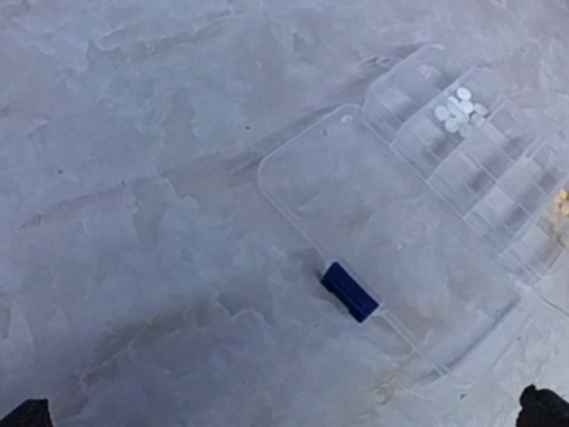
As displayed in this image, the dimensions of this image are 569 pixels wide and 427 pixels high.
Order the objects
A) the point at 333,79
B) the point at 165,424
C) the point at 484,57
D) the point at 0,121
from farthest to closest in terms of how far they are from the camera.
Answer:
the point at 484,57
the point at 333,79
the point at 0,121
the point at 165,424

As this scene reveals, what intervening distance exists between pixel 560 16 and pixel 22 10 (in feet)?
1.14

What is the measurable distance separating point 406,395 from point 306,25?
0.20 m

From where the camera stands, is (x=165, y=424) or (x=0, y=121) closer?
(x=165, y=424)

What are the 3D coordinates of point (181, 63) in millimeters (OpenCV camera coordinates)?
(-53, -75, 266)

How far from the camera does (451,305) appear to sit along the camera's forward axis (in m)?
0.23

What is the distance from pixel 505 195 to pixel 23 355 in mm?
233

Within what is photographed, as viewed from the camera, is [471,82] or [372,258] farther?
[471,82]

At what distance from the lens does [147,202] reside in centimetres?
23.3

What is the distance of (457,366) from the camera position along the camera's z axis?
8.67 inches

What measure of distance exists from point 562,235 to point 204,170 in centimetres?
18.0

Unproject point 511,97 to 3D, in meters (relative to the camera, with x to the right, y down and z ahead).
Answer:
(0.129, -0.064, 0.286)

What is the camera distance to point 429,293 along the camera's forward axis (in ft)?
0.76

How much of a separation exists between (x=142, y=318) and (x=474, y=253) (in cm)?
15.0

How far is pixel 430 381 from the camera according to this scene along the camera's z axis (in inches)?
8.52

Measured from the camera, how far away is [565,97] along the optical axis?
29.3cm

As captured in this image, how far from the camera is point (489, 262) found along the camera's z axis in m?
0.24

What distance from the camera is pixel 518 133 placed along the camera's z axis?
0.907 feet

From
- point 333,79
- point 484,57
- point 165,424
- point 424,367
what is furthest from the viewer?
point 484,57

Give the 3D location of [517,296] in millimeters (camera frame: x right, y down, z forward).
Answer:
(108, 40, 237)

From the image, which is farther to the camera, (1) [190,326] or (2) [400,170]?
(2) [400,170]

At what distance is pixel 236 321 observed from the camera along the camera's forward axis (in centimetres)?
21.7

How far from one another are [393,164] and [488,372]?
10.7cm
